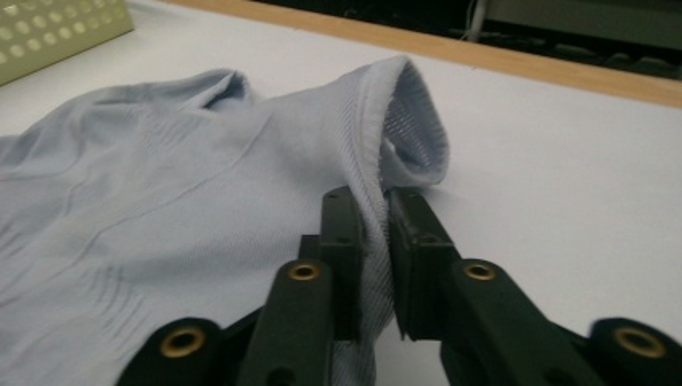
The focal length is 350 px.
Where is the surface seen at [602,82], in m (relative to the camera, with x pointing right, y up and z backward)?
(0.261, 0.109, -0.345)

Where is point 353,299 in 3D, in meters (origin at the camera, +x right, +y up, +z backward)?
(0.003, -0.023, -0.075)

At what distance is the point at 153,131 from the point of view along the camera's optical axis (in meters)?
0.25

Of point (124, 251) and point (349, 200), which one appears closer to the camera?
point (349, 200)

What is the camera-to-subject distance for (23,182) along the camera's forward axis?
0.22m

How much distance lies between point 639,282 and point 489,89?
0.610 ft

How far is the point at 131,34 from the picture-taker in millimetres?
393

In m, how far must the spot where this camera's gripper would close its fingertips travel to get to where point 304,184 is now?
0.06

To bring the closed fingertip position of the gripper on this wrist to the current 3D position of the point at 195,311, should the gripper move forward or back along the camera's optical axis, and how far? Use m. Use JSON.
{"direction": "forward", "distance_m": 0.038}

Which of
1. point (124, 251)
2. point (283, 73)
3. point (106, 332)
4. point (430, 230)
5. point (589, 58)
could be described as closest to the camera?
point (430, 230)

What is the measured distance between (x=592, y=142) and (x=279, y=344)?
0.931ft

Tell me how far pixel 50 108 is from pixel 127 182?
152 millimetres

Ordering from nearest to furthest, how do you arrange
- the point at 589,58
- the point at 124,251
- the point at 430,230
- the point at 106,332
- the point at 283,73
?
the point at 430,230 < the point at 106,332 < the point at 124,251 < the point at 283,73 < the point at 589,58

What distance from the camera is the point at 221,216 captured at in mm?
183

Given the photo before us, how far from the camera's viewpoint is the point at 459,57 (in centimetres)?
38.1

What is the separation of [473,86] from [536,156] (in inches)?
3.79

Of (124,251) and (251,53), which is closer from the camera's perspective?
(124,251)

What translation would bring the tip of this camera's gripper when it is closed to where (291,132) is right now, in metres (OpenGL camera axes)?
(-0.033, 0.036, -0.061)

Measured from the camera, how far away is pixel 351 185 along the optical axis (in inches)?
4.43

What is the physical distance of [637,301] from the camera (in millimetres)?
169

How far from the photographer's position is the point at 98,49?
36.9 cm

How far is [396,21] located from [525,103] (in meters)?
1.73

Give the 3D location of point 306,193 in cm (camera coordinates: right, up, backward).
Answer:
(-1.6, 0.0, -16.4)

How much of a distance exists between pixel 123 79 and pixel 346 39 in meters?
0.22

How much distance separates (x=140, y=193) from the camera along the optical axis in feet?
0.68

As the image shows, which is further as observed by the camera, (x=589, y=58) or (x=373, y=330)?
(x=589, y=58)

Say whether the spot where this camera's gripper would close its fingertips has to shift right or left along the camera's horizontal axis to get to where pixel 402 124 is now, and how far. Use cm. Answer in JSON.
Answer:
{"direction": "right", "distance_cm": 2.4}
